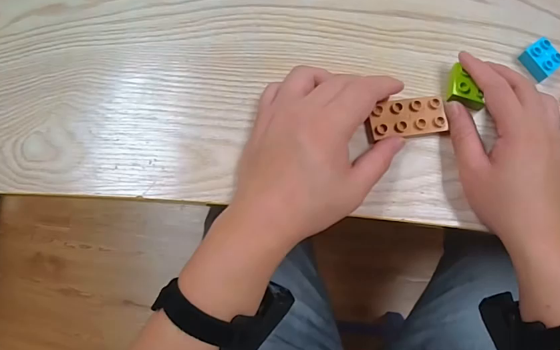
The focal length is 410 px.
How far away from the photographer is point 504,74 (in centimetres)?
29.0

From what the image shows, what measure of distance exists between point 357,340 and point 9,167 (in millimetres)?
907

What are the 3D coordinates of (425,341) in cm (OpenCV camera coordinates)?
(18.0, 20.4, 46.0)

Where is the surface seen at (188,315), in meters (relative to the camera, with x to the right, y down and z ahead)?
(-0.066, 0.096, 0.272)

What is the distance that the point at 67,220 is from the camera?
1.127 meters

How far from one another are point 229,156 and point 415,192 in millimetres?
151

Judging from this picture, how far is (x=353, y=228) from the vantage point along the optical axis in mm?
988

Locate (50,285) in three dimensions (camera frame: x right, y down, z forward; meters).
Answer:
(-0.706, 0.292, 1.077)

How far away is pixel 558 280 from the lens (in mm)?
239

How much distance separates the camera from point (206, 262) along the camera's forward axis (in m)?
0.273

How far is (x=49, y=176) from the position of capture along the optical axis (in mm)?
352

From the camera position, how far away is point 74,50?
0.373 m

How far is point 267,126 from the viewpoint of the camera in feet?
0.957

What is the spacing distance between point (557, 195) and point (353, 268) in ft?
2.517

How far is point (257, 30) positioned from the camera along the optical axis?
0.356 metres
